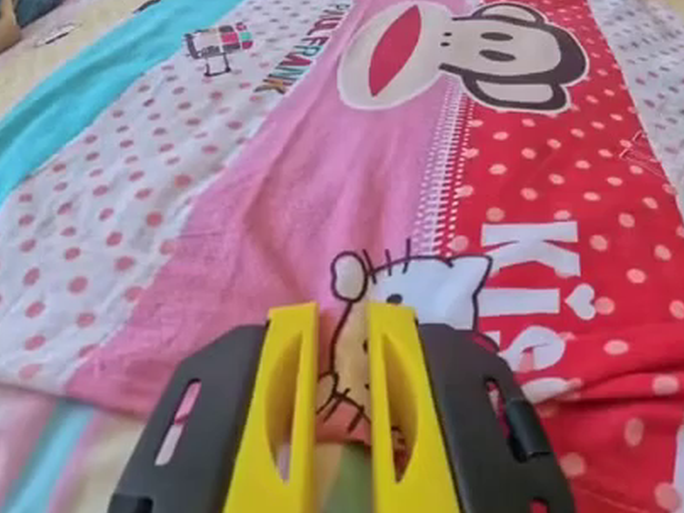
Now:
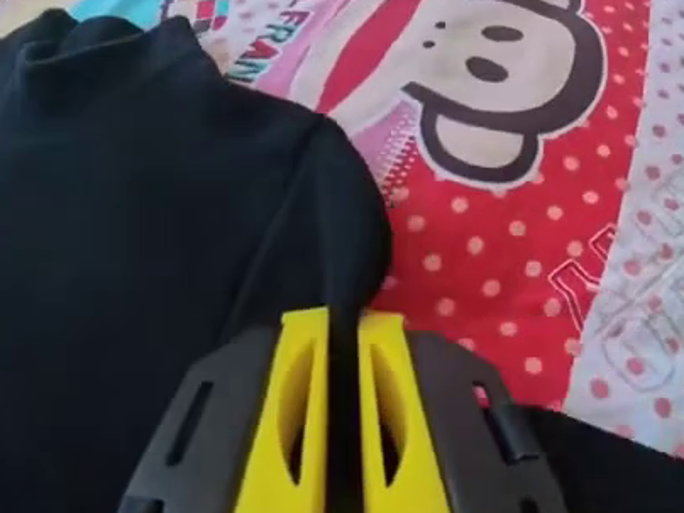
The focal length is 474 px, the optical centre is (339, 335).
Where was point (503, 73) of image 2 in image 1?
[511, 56]
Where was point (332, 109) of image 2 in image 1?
[383, 88]
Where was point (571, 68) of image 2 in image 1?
[560, 49]
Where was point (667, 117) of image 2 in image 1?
[641, 74]
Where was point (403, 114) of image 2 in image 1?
[448, 82]
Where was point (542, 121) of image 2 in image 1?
[556, 77]
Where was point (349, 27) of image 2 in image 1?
[369, 43]
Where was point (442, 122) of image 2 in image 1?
[481, 84]
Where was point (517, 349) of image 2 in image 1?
[625, 198]
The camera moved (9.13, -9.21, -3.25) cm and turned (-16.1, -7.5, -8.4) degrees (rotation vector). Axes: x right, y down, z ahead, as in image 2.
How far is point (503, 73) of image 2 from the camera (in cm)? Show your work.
Same point in image 1: (511, 56)
Lens distortion: too large to triangulate
Depth ≈ 23.7 cm
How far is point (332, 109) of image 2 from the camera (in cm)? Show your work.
Same point in image 1: (383, 88)
Lens distortion: too large to triangulate
Depth ≈ 24.6 cm
